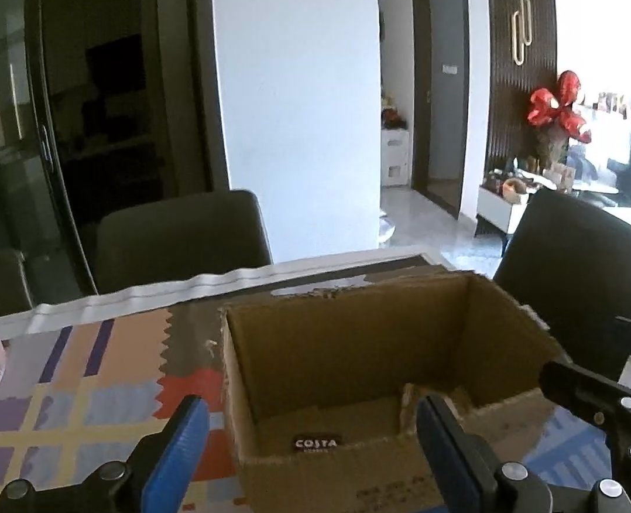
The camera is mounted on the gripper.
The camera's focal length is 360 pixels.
how far the surface at 199,473 from the surface at 182,362
A. 115 mm
B. 173 mm
Answer: B. 173 mm
depth from camera for the surface at 381,356
A. 154 mm
B. 331 mm
C. 708 mm
Answer: B. 331 mm
What's the camera depth reading for the surface at 599,314?
A. 1638 mm
B. 961 mm
C. 2793 mm
D. 564 mm
Answer: D. 564 mm
Compared with the surface at 427,310, is the surface at 549,380 farther from the camera?
A. No
B. Yes
Answer: A. No
How distant is the surface at 427,310 from the surface at 381,356?
A. 62 mm
B. 124 mm
C. 31 mm
Answer: A. 62 mm
Please tell me whether the surface at 64,358 or the surface at 199,473 is farther from the camera.
A. the surface at 64,358
B. the surface at 199,473
Answer: A. the surface at 64,358
In this picture, how far from the camera is the surface at 182,362?
A. 253 mm
B. 149 mm
C. 432 mm
D. 87 mm
Answer: C. 432 mm
Distance between the surface at 599,314 and the surface at 64,358 please
A. 2051 mm
B. 467 mm
C. 978 mm
Answer: C. 978 mm
